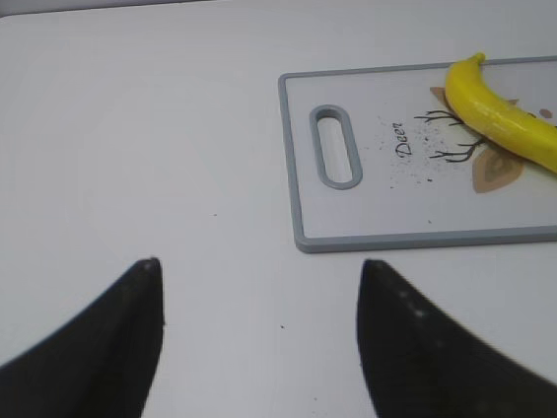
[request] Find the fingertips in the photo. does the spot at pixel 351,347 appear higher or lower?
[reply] lower
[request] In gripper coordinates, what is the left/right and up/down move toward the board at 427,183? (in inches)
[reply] 6.1 inches right, then 3.7 inches down
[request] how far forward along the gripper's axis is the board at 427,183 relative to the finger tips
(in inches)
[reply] about 12.0 inches
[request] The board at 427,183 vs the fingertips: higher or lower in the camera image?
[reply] higher
